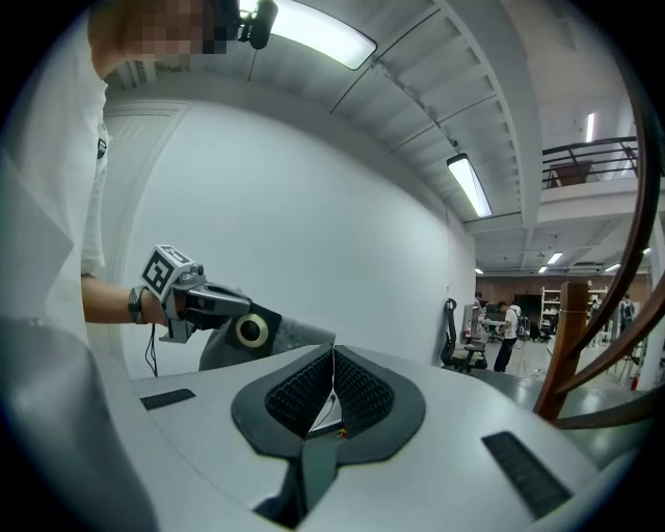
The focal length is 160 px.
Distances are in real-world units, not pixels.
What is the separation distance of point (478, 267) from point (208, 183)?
738.2 centimetres

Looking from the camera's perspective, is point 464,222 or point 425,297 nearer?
point 425,297

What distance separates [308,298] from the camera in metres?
0.869

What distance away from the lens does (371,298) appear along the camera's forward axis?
1110mm

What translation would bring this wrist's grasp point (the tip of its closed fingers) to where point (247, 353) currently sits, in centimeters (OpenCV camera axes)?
(-13.2, 8.7, 10.6)

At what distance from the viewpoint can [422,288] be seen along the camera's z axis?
148.7 cm

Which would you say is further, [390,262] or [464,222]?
[464,222]

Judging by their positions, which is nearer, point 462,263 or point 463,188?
point 463,188

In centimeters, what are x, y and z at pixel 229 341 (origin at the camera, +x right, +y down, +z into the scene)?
(-17.3, 12.3, 21.3)

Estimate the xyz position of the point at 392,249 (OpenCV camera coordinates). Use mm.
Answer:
(472, -135, 1247)

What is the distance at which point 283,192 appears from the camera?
0.809 metres

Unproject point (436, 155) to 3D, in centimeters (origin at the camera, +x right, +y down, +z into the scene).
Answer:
(103.6, -113.0, 123.1)

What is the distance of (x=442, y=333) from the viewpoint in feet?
5.819

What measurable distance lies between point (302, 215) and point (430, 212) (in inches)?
63.22

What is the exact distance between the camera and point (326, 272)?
0.935 metres

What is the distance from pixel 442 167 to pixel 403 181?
0.538 meters

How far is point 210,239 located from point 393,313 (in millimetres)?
1343

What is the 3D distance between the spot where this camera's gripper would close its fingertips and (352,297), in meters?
0.940

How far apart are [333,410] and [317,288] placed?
91.6 centimetres

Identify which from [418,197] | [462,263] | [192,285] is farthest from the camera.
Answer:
[462,263]

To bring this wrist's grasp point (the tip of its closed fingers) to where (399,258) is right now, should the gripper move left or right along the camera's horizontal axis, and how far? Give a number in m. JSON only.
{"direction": "right", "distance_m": 0.562}

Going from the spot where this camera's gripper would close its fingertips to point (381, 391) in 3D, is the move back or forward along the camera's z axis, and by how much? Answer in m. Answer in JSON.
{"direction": "back", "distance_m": 0.048}

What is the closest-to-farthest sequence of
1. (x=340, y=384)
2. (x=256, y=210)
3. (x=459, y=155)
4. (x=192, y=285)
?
(x=340, y=384) → (x=192, y=285) → (x=256, y=210) → (x=459, y=155)

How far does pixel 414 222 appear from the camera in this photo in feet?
4.760

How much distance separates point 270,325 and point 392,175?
158.9 cm

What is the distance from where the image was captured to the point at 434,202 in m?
1.764

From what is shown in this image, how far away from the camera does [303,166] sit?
2.868 feet
